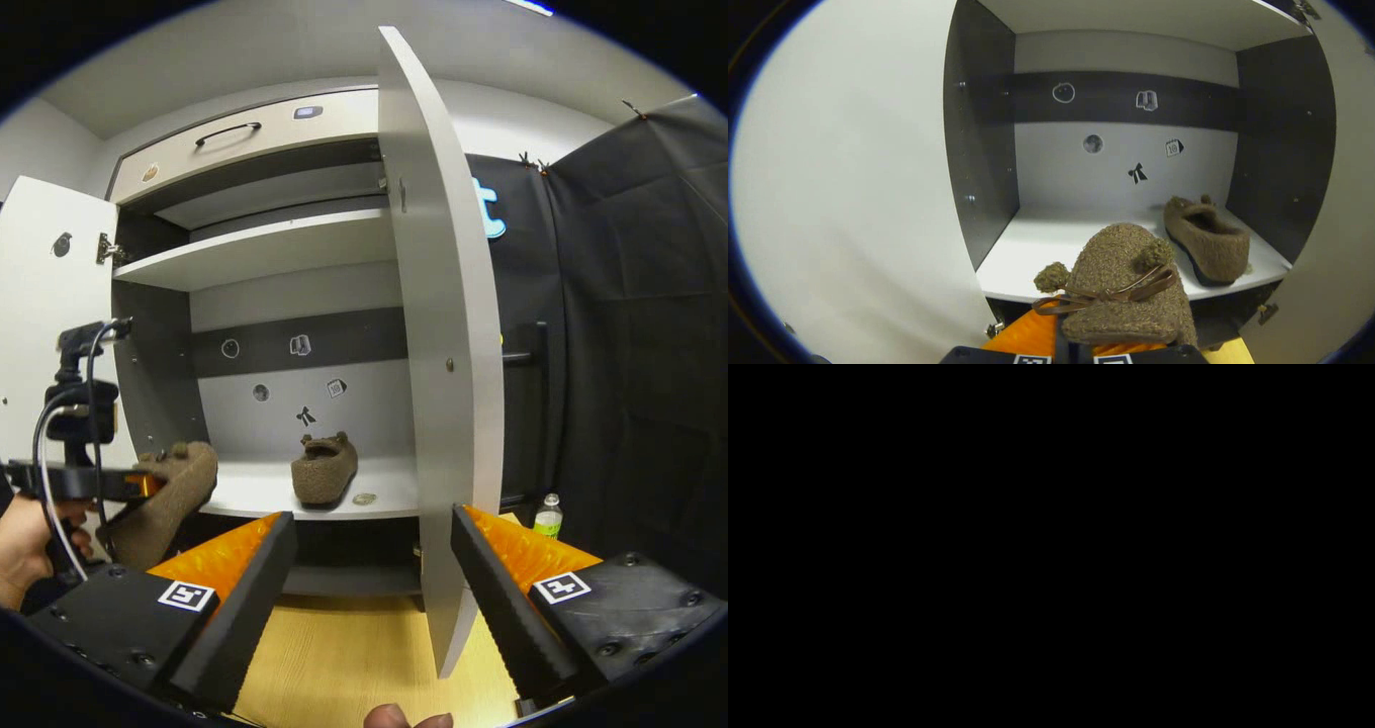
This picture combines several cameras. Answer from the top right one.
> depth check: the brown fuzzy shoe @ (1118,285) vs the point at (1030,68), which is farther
point at (1030,68)
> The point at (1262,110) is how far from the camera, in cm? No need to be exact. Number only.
29
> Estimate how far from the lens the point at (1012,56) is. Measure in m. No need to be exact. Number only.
0.39
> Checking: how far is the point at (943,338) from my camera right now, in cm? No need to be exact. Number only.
16
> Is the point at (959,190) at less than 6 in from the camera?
No
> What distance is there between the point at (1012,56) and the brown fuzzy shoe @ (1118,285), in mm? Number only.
462
